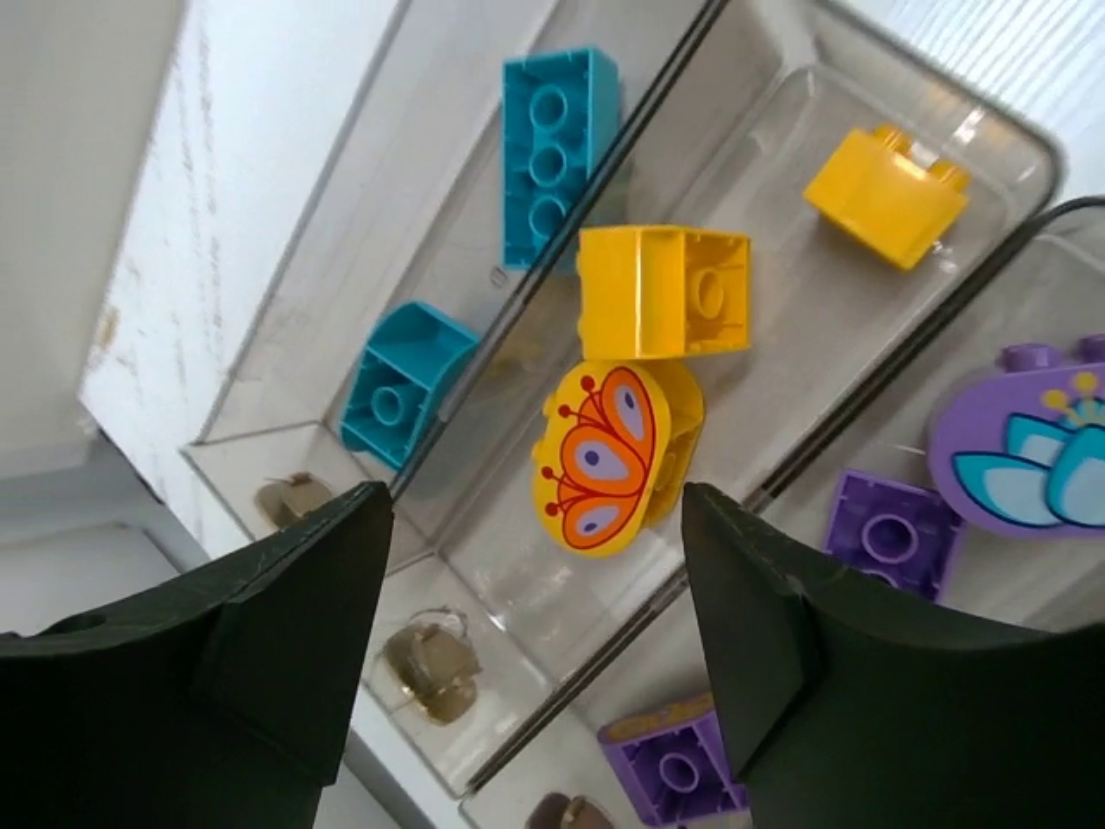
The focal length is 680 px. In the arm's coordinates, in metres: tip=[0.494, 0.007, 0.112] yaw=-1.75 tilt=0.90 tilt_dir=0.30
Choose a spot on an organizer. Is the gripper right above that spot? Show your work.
Organizer: at (762, 90)
Where the gripper would land: (632, 460)
Error right in the image: about 0.026 m
Error up in the image: about 0.106 m
Image right, in the arm's axes = (cos(yaw), sin(yaw)) = (cos(-1.75), sin(-1.75)) = (-0.178, -0.984)
Image up, in the arm's axes = (-sin(yaw), cos(yaw)) = (0.984, -0.178)
Move = error right * image right + error up * image up = 0.026 * (-0.178, -0.984) + 0.106 * (0.984, -0.178) = (0.100, -0.044) m
Target = tip + move = (0.494, 0.007) + (0.100, -0.044) = (0.594, -0.037) m
Distance to move = sqrt(0.100^2 + (-0.044)^2) = 0.109 m
Lined up (within 0.02 m)? 0.109 >= 0.02, so no
